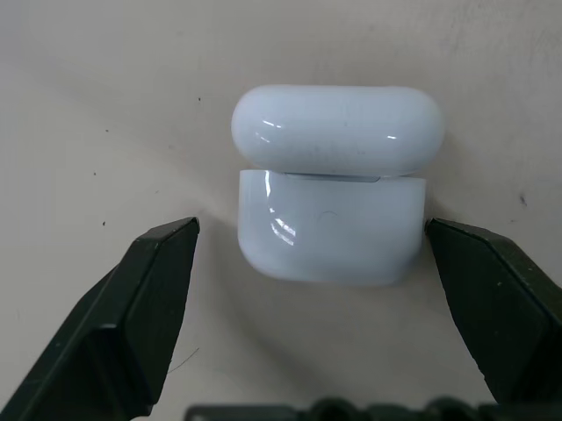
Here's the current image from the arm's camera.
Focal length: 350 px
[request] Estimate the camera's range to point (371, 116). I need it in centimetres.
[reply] ~7.4 centimetres.
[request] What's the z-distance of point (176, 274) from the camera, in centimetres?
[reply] ~8.1 centimetres.
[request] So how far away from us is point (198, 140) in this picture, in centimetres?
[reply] ~11.0 centimetres.
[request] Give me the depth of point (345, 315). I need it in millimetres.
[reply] ~96 millimetres.
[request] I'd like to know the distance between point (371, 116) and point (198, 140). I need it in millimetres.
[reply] ~58 millimetres.
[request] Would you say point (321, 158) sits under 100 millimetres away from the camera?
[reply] Yes.
